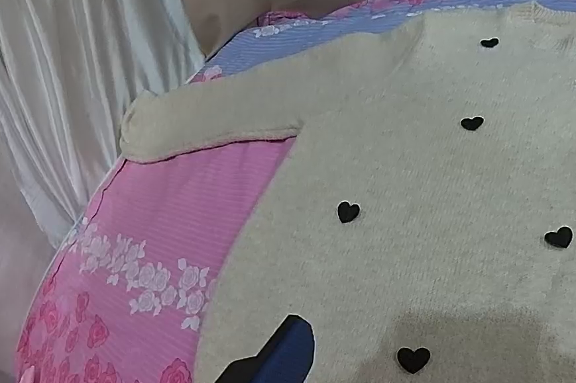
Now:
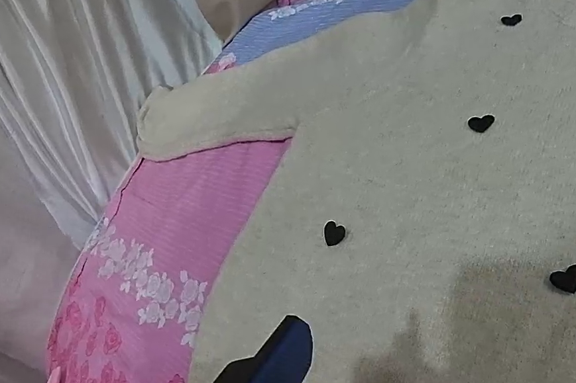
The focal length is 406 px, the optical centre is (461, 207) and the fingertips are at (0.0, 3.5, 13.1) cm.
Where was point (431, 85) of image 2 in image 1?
[424, 93]
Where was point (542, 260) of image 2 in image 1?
[536, 226]
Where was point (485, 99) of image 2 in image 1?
[474, 104]
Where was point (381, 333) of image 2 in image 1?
[400, 292]
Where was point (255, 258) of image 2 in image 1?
[269, 238]
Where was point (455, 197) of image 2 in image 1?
[455, 180]
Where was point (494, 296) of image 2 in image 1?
[499, 254]
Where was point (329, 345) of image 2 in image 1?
[351, 308]
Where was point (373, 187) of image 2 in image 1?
[380, 174]
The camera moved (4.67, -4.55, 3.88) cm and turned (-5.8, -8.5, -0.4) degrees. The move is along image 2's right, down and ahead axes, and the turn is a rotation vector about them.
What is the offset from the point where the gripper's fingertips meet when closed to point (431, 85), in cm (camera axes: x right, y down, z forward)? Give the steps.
Match in image 1: (424, 93)
Lens distortion: small
With the camera's turn undone = (424, 93) rotated by (5.8, 8.5, 0.4) degrees = (485, 47)
Parallax in x = 485 - 431 = 54 px
Pixels from centre = 485 - 461 = 24 px
Depth = (focal length * move right - pixels from centre * move ahead) / parallax = (406 * 4.67 - 24 * 3.88) / 54 = (1896.02 - 93.12) / 54 = 1802.9 / 54 = 33.4 cm
Right of the camera ~ -2.5 cm
Down from the camera ~ -10.4 cm
From the fingertips = (right, down, depth) - fingertips = (-2.5, -10.4, 33.4) - (0.0, 3.5, 13.1) = (-2.5, -13.9, 20.3) cm
If I closed now, would that point be between the fingertips? no
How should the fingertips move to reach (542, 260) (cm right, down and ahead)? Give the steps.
Match in image 1: (536, 226)
Lens distortion: small
With the camera's turn undone = (536, 226) rotated by (5.8, 8.5, 0.4) degrees = (601, 185)
Parallax in y = 185 - 260 = -75 px
Pixels from centre = 185 - 207 = -22 px
Depth = (focal length * move down - pixels from centre * move ahead) / parallax = (406 * (-4.55) - (-22) * 3.88) / (-75) = (-1847.3 - (-85.36)) / (-75) = -1761.94 / (-75) = 23.5 cm
Right of the camera ~ 4.8 cm
Down from the camera ~ 3.2 cm
From the fingertips = (right, down, depth) - fingertips = (4.8, 3.2, 23.5) - (0.0, 3.5, 13.1) = (4.8, -0.3, 10.4) cm
If I closed now, would that point be between the fingertips? no
